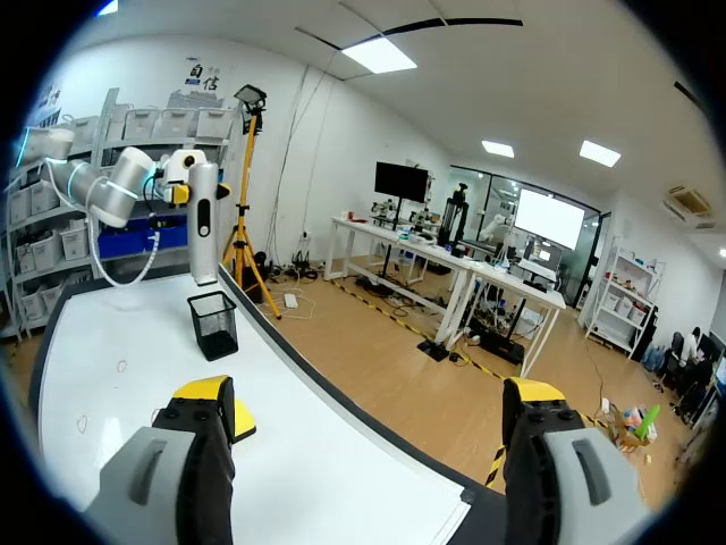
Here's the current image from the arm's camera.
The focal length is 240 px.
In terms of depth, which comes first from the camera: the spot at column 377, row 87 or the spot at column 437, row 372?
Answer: the spot at column 437, row 372
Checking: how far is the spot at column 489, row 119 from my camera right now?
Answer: approximately 2.68 meters
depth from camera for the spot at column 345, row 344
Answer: approximately 1.74 meters
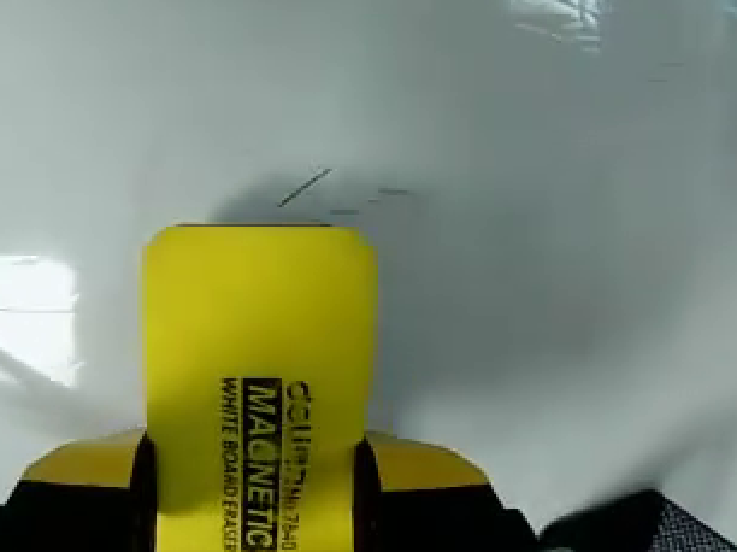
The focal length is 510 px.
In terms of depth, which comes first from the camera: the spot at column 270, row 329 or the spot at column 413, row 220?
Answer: the spot at column 270, row 329
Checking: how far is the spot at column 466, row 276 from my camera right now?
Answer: approximately 0.16 meters
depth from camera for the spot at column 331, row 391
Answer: approximately 0.10 meters
